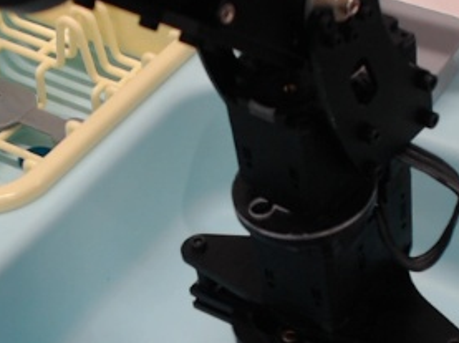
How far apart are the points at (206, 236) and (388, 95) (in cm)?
10.3
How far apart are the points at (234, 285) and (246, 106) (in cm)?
8.0
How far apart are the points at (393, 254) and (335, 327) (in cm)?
3.2
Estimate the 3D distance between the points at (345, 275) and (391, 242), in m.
0.028
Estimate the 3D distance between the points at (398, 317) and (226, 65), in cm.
9.2
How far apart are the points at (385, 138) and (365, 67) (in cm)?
2.3
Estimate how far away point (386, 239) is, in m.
0.300
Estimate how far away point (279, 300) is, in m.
0.302
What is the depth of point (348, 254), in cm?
28.1
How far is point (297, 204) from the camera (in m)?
0.264
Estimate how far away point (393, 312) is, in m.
0.298
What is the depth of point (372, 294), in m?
0.304
